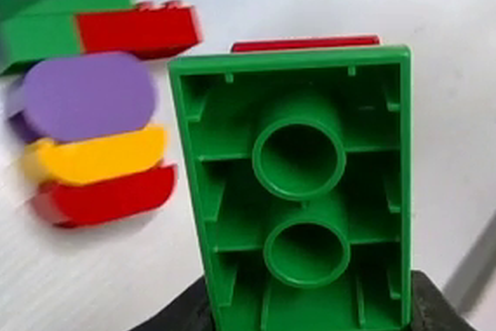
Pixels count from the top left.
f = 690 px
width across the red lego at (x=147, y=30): 2.5cm.
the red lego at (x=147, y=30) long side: 6.0cm.
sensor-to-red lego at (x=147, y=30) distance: 33.4cm.
